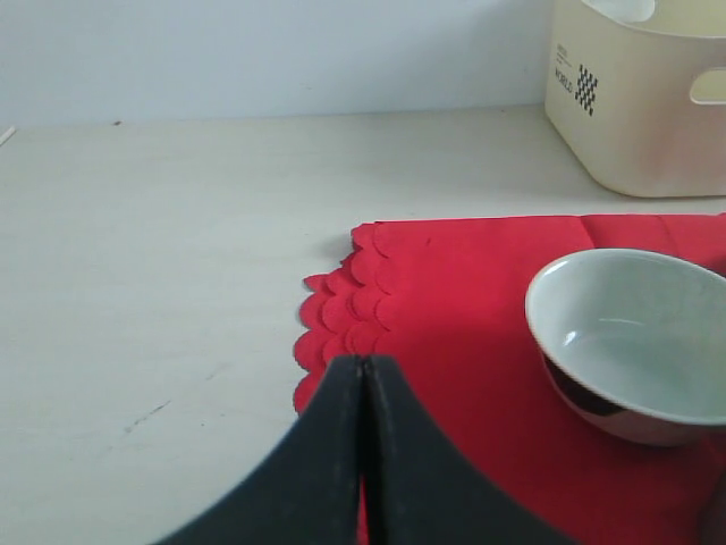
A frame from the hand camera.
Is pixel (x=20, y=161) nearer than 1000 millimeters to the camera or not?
yes

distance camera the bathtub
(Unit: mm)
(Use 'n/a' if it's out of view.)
n/a

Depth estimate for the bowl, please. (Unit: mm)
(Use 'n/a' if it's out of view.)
The camera is 328 millimeters from the bowl.

